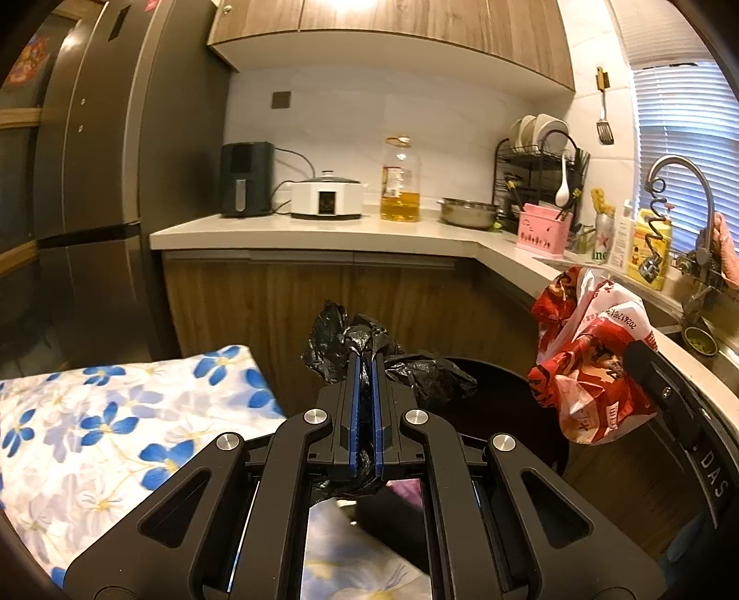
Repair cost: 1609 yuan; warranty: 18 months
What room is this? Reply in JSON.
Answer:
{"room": "kitchen"}
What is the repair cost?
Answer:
The repair cost is 1609 yuan.
Estimate the distance that separates the surface at (264, 329) and the crumpled black bag at pixel (351, 339). (Unit: centimetres) Write numbers in words.
Answer:
Seventy-five centimetres.
Guess how far the crumpled black bag at pixel (351, 339) is from the lens. (Unit: centimetres) Write numbers in words.
Answer:
Thirteen centimetres.
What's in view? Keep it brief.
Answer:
Fridge, cabinets, oil bottle, dish rack, faucet, red wrapper, black plastic bag, floral cloth
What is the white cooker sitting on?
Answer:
The pale countertop
how far away is the surface at (264, 329) from the camera in this shot
(Unit: centimetres) Write numbers in words.
Answer:
Eighty-two centimetres.
